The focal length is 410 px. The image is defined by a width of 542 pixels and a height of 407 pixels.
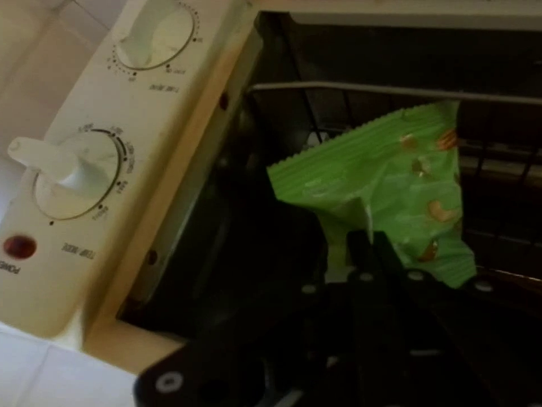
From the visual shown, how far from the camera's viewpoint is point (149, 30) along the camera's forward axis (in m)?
0.202

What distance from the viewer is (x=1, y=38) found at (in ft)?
1.041

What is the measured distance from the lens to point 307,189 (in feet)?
0.508

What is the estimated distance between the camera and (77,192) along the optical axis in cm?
17.5

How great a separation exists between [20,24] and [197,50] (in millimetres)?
211

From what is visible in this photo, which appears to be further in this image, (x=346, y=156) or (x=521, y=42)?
(x=521, y=42)

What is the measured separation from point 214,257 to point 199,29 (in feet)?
0.362

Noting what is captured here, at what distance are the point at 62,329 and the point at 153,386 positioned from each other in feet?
0.300

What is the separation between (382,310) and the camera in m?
0.100

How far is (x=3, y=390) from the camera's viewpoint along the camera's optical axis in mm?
329

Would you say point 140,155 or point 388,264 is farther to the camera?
point 140,155

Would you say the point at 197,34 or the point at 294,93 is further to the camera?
the point at 294,93

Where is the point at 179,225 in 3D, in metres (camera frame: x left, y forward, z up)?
(0.040, 0.185, -0.010)

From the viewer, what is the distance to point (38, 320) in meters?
0.162

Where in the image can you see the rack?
(540,103)

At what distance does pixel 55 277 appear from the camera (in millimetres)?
167

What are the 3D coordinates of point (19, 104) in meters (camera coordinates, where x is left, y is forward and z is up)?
(0.190, 0.326, 0.075)

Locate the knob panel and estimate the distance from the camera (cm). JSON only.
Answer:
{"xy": [54, 242], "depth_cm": 17.4}

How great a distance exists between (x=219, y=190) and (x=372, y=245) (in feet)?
0.282
